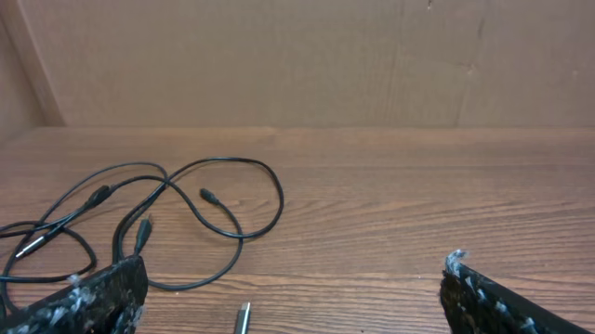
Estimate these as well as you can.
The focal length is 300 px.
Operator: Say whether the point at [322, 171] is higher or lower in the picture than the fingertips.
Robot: Higher.
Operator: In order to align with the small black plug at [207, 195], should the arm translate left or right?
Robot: Left.
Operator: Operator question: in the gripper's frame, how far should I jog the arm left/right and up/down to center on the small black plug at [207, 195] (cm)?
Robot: 12.0 centimetres to the left, 13.7 centimetres down.
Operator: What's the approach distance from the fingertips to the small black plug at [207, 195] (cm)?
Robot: 27.3 centimetres.
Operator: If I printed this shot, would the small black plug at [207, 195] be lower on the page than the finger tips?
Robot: No.
